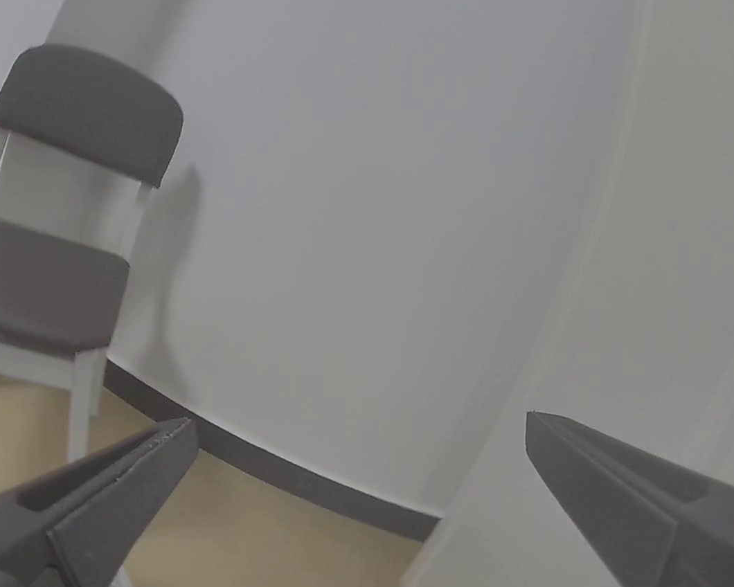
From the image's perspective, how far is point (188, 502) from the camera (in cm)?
67.3

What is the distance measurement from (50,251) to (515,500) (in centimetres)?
78.2

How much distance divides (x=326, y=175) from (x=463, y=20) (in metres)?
0.454

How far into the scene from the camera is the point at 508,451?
1.427 feet

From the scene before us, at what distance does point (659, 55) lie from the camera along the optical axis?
1.024ft

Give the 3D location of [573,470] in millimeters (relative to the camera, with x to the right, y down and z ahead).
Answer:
(48, 42, 73)

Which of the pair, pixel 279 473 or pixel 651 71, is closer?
pixel 651 71

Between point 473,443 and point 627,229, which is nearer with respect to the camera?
point 627,229

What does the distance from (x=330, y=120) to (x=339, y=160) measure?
8.9 cm

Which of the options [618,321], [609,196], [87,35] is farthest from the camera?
[87,35]

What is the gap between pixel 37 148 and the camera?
54.9 centimetres

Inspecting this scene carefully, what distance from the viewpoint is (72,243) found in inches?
22.27

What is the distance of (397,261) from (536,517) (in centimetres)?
50.5

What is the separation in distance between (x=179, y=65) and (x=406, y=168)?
2.073 ft

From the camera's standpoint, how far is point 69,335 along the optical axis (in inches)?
13.50

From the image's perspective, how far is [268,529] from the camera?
27.65 inches

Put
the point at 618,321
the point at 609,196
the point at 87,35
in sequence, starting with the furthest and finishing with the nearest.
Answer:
the point at 87,35, the point at 609,196, the point at 618,321

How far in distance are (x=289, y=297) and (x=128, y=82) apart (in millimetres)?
564

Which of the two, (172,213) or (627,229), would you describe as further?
(172,213)

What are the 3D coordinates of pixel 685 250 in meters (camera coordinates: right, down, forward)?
(0.265, -0.026, 0.236)

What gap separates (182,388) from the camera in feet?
2.709

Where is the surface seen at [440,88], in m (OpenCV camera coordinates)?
(0.153, -0.413, 0.645)

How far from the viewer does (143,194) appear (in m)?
0.645
